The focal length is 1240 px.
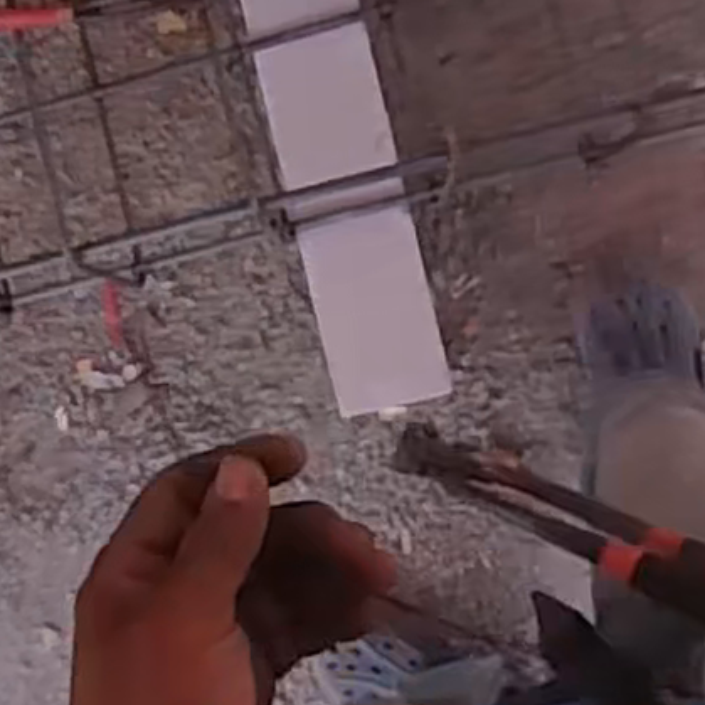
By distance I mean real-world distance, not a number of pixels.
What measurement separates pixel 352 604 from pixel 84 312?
0.934m

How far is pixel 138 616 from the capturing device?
1.141 ft

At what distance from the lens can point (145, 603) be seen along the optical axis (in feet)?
1.147

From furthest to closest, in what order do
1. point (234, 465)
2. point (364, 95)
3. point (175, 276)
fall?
point (175, 276) → point (364, 95) → point (234, 465)

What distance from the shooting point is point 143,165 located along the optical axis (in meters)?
1.264

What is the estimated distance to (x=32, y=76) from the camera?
1253 millimetres

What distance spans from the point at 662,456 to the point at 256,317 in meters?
0.584

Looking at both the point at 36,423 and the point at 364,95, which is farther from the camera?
the point at 36,423

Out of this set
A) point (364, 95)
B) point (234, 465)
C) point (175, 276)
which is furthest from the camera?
point (175, 276)

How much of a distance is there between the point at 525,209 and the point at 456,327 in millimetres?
135

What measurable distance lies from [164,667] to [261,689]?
0.067 meters

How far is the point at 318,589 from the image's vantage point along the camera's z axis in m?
0.385

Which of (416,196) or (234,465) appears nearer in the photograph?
(234,465)

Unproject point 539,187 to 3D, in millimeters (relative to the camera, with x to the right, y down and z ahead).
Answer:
(183, -164, 1268)

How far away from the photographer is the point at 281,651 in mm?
404

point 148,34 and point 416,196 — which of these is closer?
point 416,196

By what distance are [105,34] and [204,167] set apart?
0.553 ft

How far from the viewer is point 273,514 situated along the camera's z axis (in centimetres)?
37.4

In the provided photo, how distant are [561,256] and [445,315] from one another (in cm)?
12.8

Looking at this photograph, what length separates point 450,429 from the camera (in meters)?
1.256

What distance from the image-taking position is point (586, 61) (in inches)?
49.41

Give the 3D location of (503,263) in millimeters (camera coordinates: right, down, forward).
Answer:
(148, -88, 1259)

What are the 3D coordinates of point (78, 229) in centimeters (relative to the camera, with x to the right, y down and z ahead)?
(-28.9, -13.0, 128.5)
